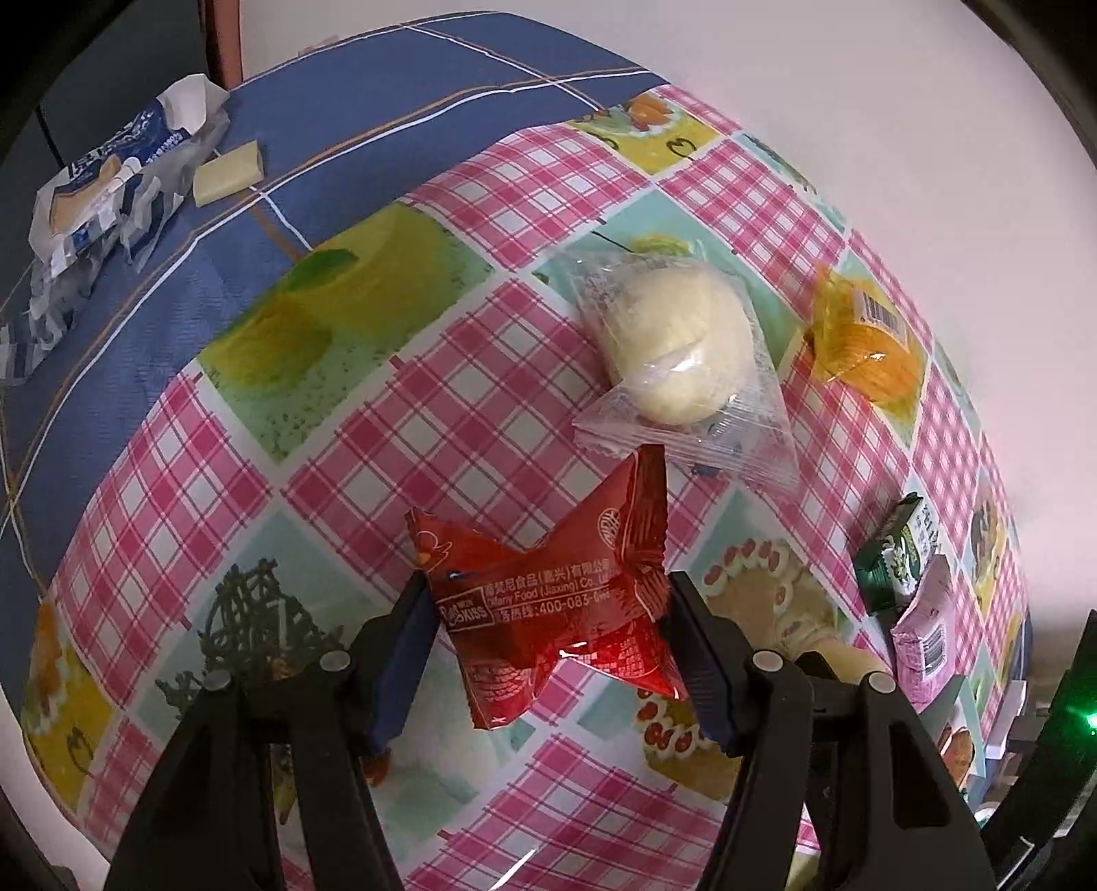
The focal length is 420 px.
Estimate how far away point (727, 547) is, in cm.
15.8
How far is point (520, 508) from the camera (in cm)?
14.1
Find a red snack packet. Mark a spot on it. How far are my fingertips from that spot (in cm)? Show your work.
Where the fingertips would meet: pixel (545, 580), depth ≈ 13.1 cm
Red snack packet: pixel (588, 595), depth ≈ 9.8 cm
Forward = object depth - fingertip depth = 9.8 - 13.1 = -3.3 cm
Right of the fingertips ≈ 1.0 cm
Down from the fingertips ≈ -0.5 cm
Straight-line distance = sqrt(forward^2 + right^2 + down^2) = sqrt((-3.3)^2 + 1.0^2 + (-0.5)^2) = 3.5 cm
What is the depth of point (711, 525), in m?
0.159
